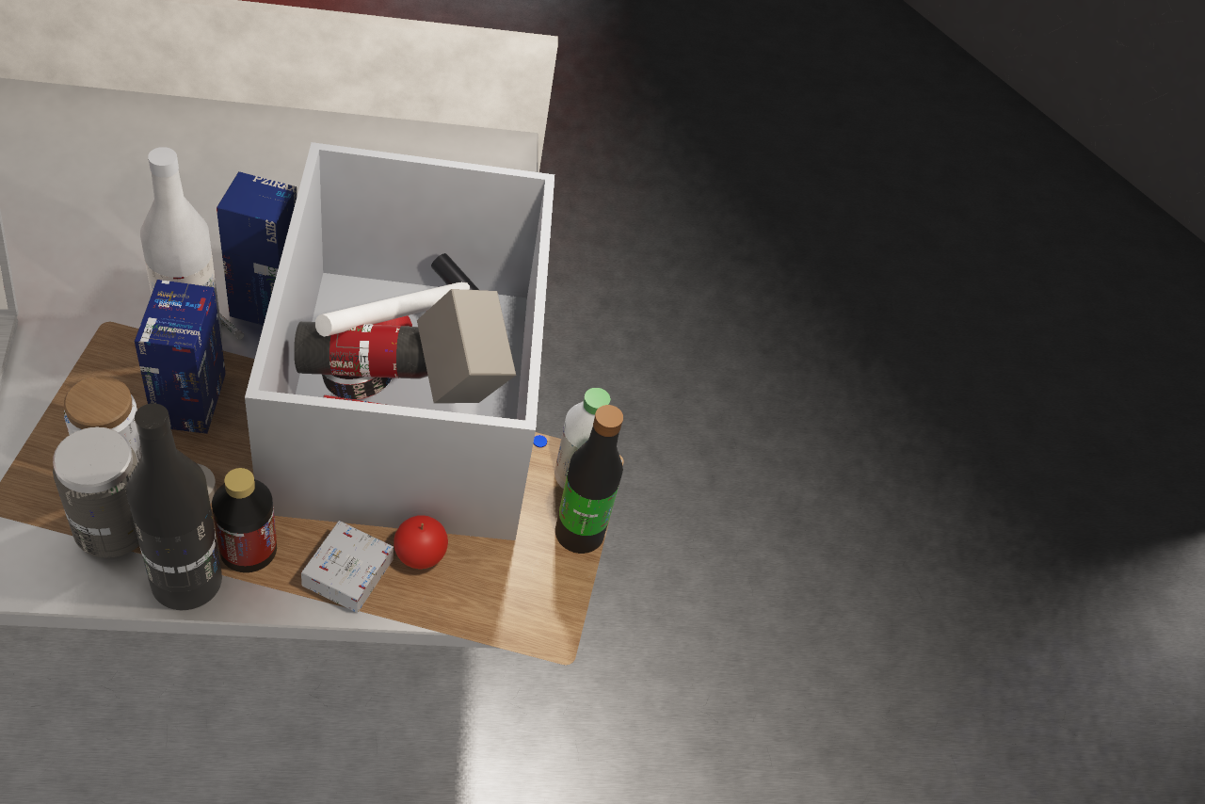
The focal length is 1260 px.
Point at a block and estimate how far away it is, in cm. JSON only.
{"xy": [465, 346], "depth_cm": 133.2}
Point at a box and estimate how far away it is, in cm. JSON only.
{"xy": [253, 241], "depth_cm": 151.2}
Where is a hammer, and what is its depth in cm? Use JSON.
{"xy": [397, 304], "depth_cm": 148.5}
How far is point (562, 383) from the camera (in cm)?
256.1
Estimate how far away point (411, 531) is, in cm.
141.1
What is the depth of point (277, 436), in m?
1.338
